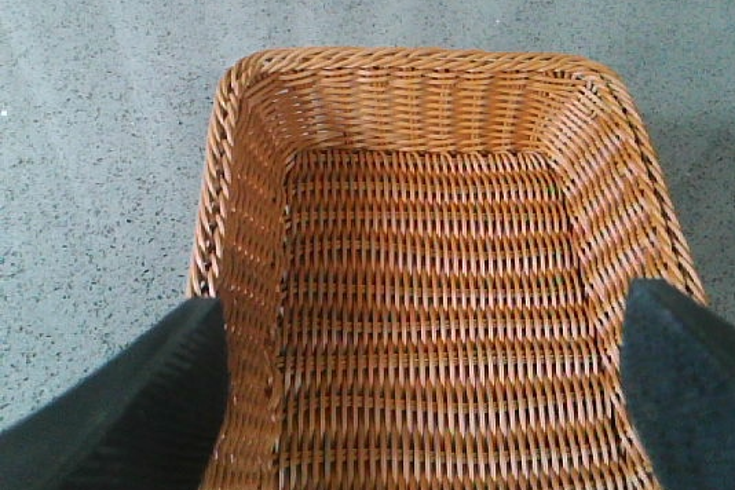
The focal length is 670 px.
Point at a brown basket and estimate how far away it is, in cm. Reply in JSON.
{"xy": [430, 225], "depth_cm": 40.0}
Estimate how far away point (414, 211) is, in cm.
40.4
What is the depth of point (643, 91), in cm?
51.8
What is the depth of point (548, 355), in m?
0.358
